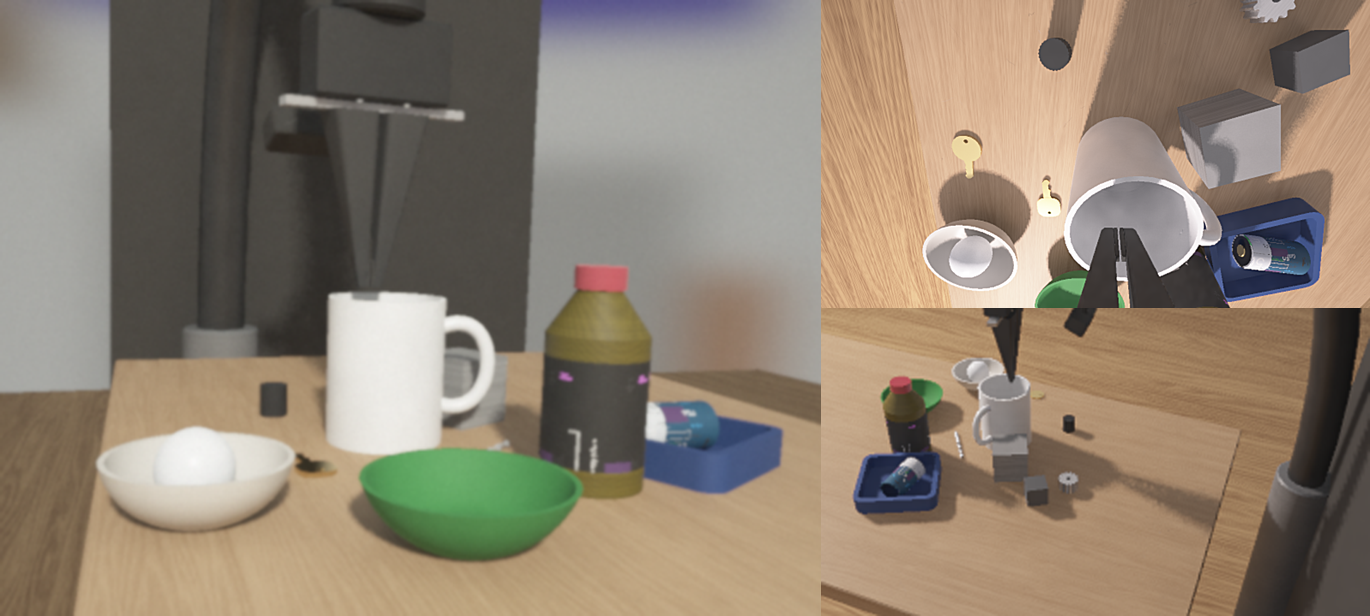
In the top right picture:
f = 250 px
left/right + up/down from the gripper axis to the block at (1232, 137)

Approximately 79 mm to the right and 29 mm up.

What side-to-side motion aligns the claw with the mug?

22 mm to the right, roughly.

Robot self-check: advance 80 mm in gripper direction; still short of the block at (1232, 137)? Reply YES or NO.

NO.

